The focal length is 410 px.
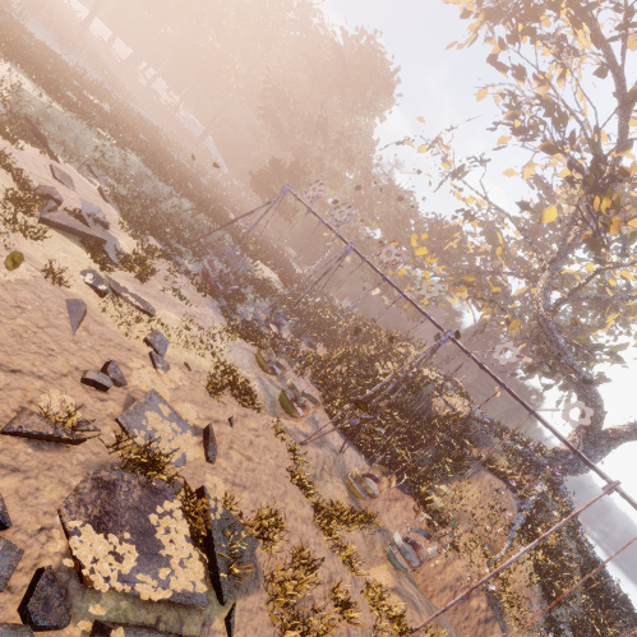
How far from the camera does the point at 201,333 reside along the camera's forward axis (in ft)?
47.4

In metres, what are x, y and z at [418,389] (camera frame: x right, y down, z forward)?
(4.98, 3.68, 20.83)

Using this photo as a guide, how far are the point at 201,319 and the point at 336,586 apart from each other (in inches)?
406

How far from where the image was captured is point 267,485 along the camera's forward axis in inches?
398

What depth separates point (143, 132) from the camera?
133 ft

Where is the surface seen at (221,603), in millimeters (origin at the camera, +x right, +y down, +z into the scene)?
(-1579, 4621, 6256)

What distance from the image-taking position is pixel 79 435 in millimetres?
6479

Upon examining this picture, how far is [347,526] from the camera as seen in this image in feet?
38.0

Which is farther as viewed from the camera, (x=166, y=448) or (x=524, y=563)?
(x=524, y=563)

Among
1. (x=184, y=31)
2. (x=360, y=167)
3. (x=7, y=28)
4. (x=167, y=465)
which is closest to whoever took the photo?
(x=167, y=465)

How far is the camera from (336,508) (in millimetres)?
12725

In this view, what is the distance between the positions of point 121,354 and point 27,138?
11.9m

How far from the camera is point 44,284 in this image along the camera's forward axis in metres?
9.40

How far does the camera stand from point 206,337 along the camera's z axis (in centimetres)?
1461

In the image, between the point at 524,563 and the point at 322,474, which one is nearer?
the point at 322,474

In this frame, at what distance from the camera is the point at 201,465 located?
28.4ft

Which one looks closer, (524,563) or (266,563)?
(266,563)

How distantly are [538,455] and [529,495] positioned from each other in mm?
5292

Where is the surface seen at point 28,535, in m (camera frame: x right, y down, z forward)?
(-3.72, 2.79, 4.86)

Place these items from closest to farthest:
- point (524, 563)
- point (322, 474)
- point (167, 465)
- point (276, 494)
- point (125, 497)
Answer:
1. point (125, 497)
2. point (167, 465)
3. point (276, 494)
4. point (322, 474)
5. point (524, 563)

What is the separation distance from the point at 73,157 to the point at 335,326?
65.3 ft

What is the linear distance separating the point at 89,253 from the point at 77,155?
10.5m

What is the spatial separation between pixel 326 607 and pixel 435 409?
1416 cm
